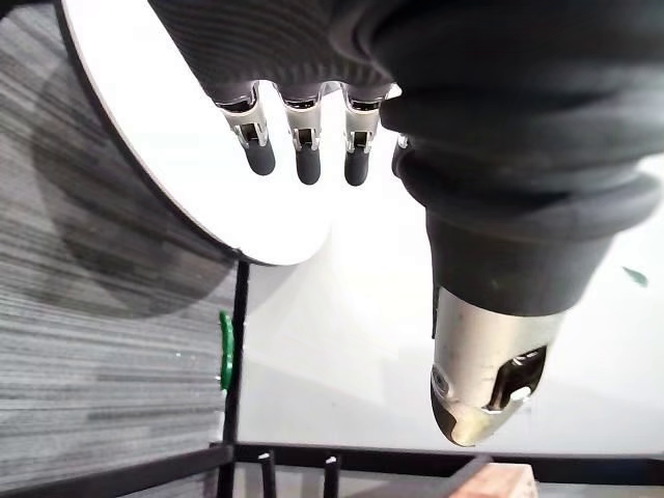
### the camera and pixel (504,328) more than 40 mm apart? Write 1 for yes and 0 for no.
1

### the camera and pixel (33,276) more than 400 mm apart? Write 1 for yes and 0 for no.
1

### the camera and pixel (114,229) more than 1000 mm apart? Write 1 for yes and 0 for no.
0

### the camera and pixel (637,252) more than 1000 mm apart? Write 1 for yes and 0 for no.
0

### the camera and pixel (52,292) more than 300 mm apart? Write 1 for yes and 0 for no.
1

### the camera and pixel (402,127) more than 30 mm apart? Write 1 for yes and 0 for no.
1

